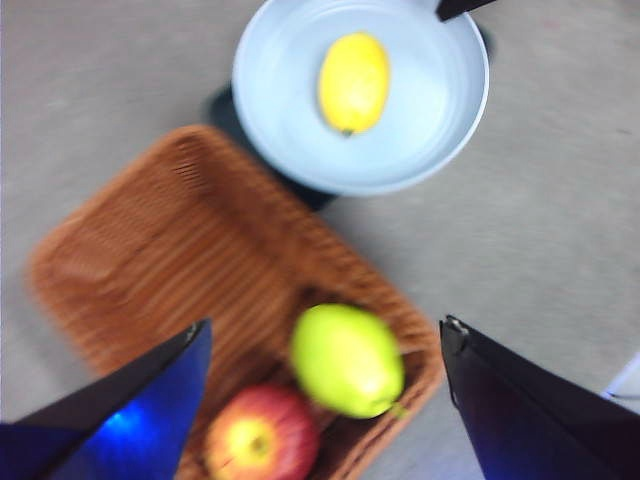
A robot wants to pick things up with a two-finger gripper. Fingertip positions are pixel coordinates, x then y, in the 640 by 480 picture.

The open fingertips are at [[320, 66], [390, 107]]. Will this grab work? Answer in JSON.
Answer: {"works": true}

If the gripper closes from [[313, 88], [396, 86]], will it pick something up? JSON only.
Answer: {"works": true}

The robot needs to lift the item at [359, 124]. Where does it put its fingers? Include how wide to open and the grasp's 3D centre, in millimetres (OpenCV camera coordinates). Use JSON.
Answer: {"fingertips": [[312, 81], [398, 94]], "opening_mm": 82, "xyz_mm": [25, -142, 424]}

